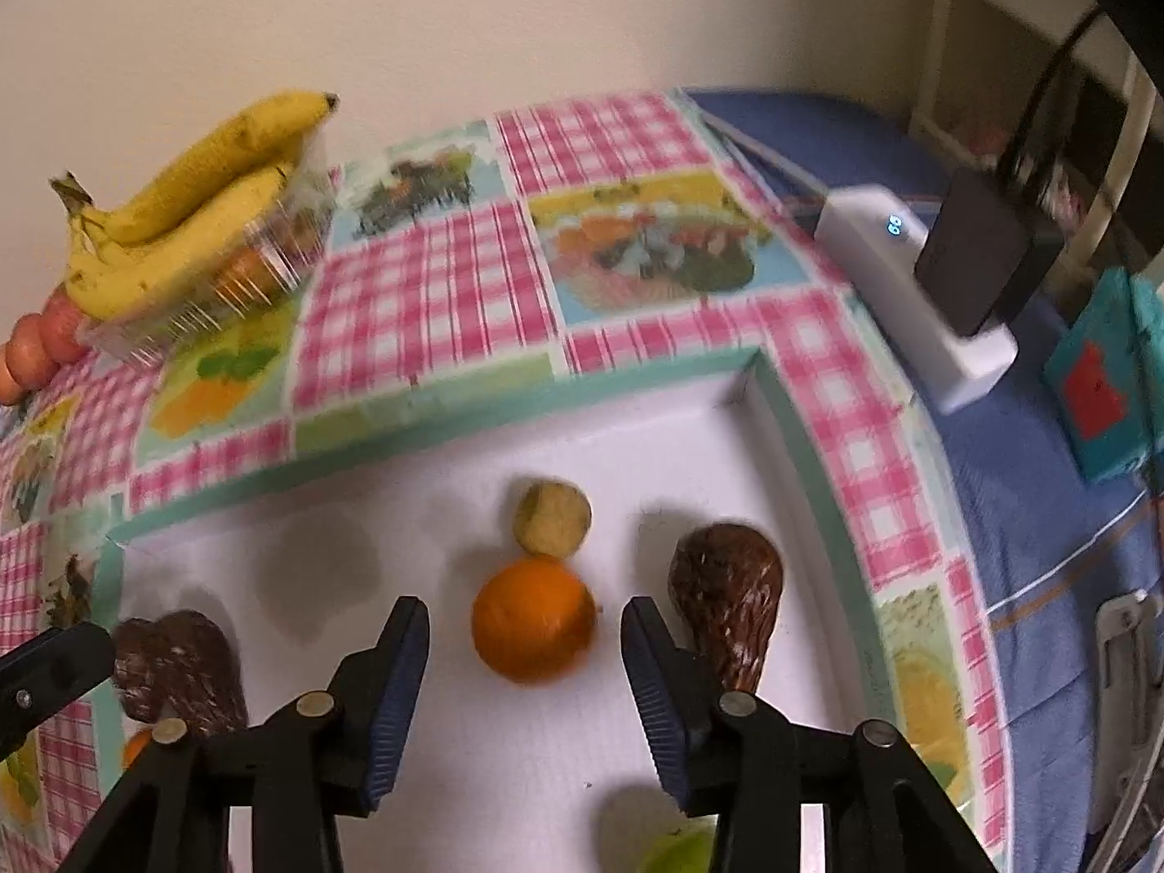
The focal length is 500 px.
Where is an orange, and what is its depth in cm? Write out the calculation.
Pixel: (534, 614)
Edges: (488, 665), (577, 576)
Size in pixels = sqrt((577 - 488)^2 + (665 - 576)^2) = 126 px
Real size: about 3.5 cm
Distance = focal length * real size / size in pixels = 500 * 3.5 / 126 = 13.9 cm
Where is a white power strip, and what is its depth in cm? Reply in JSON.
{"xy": [870, 231], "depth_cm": 16.7}
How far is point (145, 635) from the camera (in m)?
0.15
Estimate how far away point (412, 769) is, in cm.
14.3
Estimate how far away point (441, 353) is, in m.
0.20
